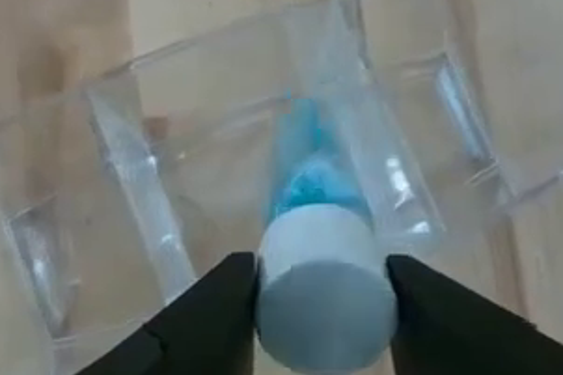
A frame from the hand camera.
(1) Determine the physical width of the white cap at (325,297). In mm, please.
Solution: 20 millimeters
